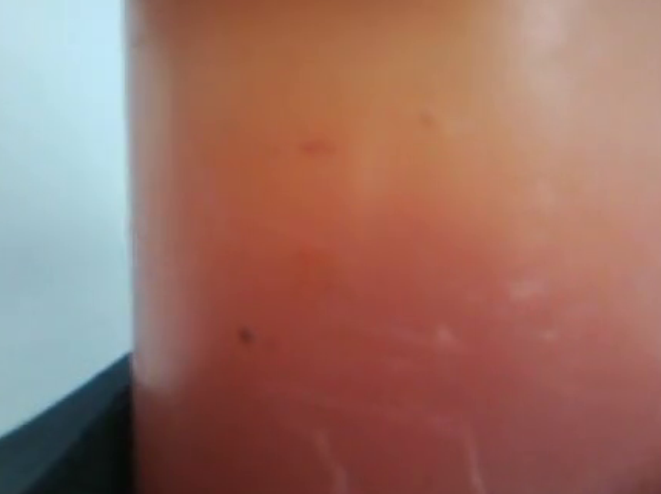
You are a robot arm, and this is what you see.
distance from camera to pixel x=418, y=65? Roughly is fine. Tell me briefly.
Pixel x=418, y=65 lies at roughly 2 inches from the camera.
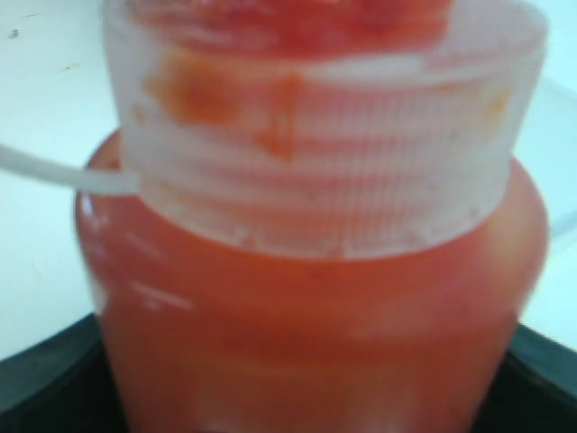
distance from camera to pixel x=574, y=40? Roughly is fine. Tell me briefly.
Pixel x=574, y=40 lies at roughly 12 inches from the camera.
